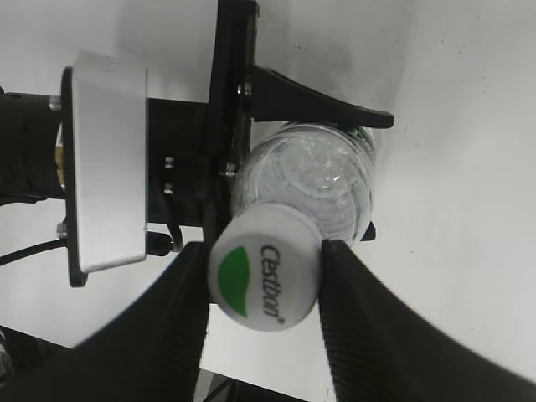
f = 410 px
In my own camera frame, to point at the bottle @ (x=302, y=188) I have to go up.
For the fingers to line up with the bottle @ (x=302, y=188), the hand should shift 0.014 m right.
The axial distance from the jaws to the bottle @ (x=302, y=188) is 0.031 m.
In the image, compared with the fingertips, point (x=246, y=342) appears lower.
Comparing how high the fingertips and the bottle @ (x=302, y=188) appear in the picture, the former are lower.
